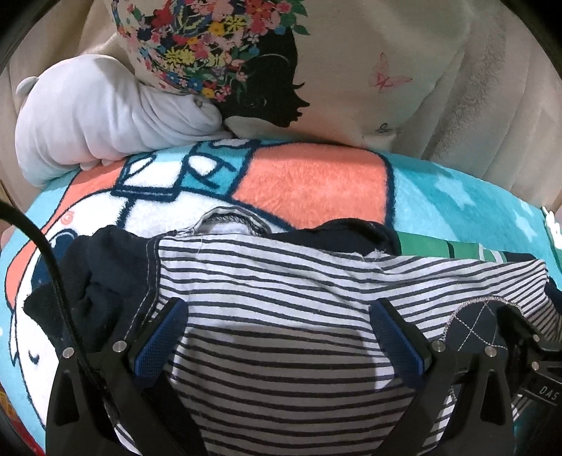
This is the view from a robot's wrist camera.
Question: Please report the distance between the lens and the cartoon fleece blanket near x=313, y=182. Give it in cm. Just the number.
Answer: 16.1

Question: how far away is point x=196, y=60 from the camera in this shot
Give it in cm. Just the number.
Answer: 11.5

Question: In this picture, how far from the camera is point x=279, y=140? Give it in cm. Just the number.
Answer: 20.3

